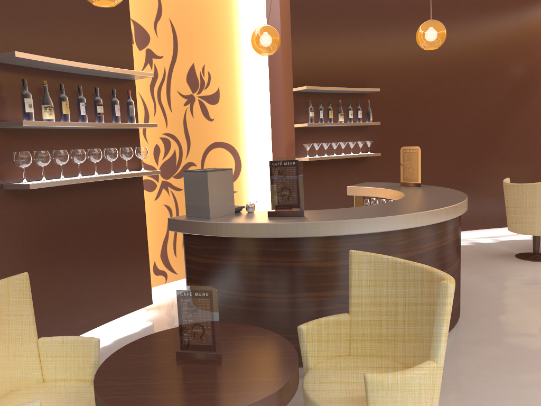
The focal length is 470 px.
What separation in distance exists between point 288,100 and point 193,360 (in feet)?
14.5

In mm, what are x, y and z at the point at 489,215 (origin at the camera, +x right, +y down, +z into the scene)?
(3489, 198, 7464)

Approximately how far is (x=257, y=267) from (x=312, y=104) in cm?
344

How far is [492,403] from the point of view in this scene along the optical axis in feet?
9.28

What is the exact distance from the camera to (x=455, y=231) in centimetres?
366

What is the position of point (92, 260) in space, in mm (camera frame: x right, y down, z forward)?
(-1516, 487, 3983)

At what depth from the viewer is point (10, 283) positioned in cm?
232

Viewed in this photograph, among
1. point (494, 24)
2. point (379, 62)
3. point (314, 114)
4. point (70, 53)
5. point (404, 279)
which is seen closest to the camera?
point (404, 279)

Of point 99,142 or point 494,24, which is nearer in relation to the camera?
point 99,142

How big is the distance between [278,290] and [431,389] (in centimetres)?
135

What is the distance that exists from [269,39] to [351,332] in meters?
3.10

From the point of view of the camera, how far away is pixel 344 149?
6433 mm

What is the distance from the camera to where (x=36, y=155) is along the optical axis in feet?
10.9

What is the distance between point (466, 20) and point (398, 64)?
1.34 metres

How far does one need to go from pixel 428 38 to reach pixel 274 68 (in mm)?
2847

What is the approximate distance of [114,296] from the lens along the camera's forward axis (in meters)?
4.21

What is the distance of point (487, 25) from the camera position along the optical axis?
7.08m

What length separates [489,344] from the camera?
11.8ft

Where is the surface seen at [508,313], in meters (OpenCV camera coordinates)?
(2.15, 0.99, 4.22)

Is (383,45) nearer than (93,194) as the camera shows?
No

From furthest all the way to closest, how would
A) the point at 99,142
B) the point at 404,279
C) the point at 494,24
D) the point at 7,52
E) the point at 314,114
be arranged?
the point at 494,24
the point at 314,114
the point at 99,142
the point at 7,52
the point at 404,279

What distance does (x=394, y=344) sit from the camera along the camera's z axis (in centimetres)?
244

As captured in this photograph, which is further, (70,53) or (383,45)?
(383,45)
